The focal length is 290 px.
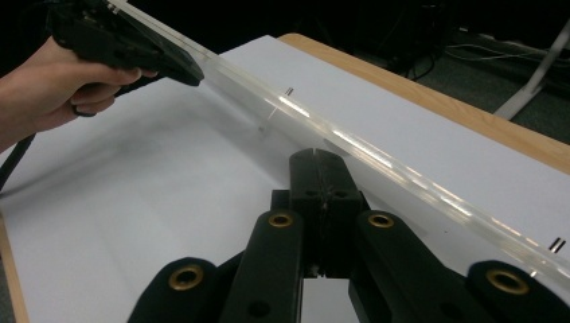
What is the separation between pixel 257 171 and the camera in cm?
35.3

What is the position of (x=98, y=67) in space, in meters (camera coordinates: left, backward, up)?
(0.176, -0.274, 0.088)

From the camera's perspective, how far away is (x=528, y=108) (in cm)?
140.5

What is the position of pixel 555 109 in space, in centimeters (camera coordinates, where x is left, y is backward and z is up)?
(-130.1, -139.2, 24.6)

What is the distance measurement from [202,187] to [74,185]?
160mm

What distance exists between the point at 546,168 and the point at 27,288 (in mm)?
558

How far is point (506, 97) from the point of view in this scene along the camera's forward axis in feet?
4.86

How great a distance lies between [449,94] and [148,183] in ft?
5.27

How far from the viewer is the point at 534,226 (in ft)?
0.95

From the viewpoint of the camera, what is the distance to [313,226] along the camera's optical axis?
0.08 meters

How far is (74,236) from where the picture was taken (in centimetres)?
30.3

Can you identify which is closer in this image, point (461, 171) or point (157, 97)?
point (461, 171)

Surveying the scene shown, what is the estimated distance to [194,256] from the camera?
28.1 cm

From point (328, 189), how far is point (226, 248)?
0.745 ft

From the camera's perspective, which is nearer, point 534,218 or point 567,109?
point 534,218

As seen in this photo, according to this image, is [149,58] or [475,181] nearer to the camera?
[149,58]

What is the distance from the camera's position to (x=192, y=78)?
0.992ft

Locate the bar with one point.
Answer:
[377, 158]
